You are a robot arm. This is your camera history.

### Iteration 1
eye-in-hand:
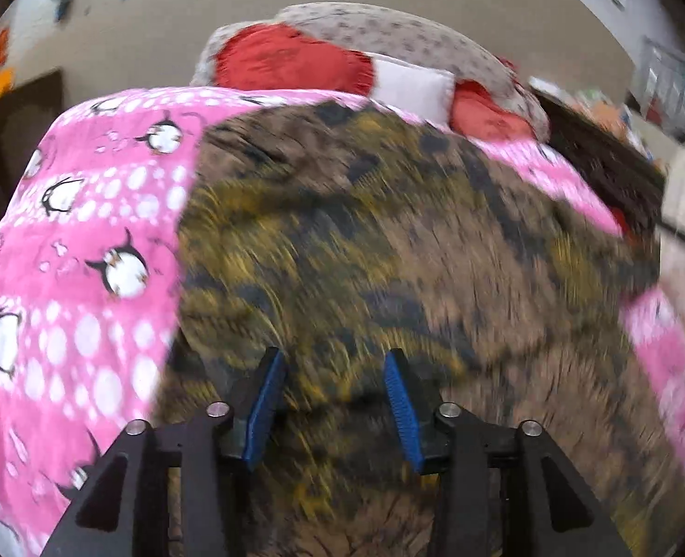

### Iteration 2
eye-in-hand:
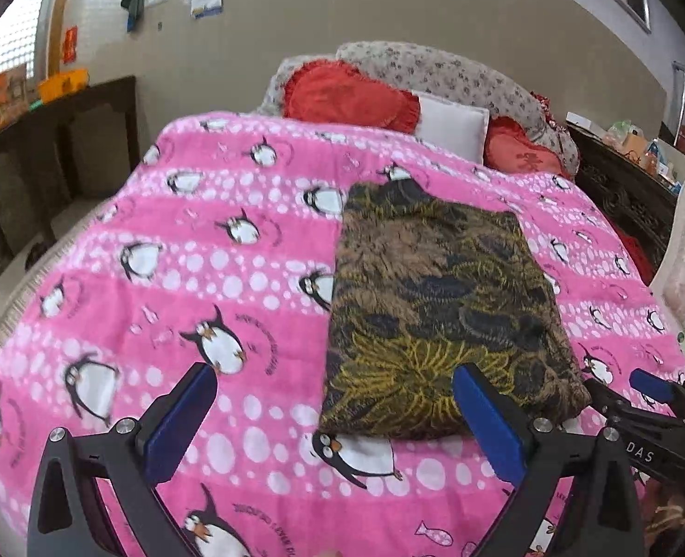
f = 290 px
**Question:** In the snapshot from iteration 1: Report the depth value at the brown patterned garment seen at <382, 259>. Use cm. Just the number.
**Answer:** 16.6

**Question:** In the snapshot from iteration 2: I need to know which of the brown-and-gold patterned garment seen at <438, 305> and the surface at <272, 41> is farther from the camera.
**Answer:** surface at <272, 41>

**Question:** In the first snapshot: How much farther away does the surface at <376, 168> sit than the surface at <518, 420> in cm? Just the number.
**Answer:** 10.5

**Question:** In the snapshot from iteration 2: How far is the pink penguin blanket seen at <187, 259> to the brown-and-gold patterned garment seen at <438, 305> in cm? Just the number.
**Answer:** 23.0

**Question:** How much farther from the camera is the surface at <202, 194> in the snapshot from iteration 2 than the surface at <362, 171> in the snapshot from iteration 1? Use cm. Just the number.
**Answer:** 9.0

